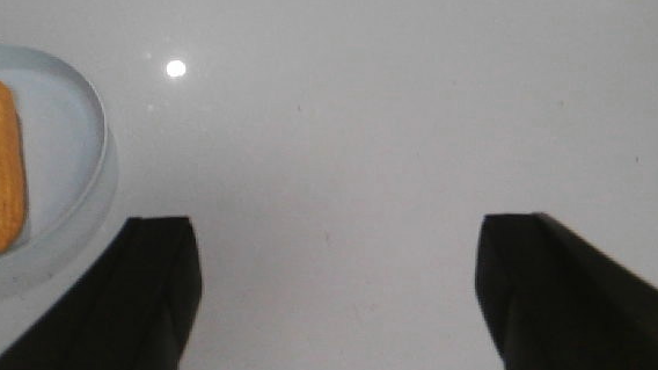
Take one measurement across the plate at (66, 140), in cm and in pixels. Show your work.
True span: about 18.6 cm
Edge pixels: (37, 50), (37, 282)
Span in the image = 282 - 50 = 232 px
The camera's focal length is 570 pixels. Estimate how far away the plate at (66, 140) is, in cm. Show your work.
Depth = focal length * true span / span in the image = 570 * 18.6 / 232 = 45.7 cm
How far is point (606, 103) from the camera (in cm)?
52.3
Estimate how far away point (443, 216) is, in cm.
45.8
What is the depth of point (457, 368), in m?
0.407
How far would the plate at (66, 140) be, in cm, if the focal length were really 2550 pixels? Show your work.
Depth = focal length * true span / span in the image = 2550 * 18.6 / 232 = 204.4 cm
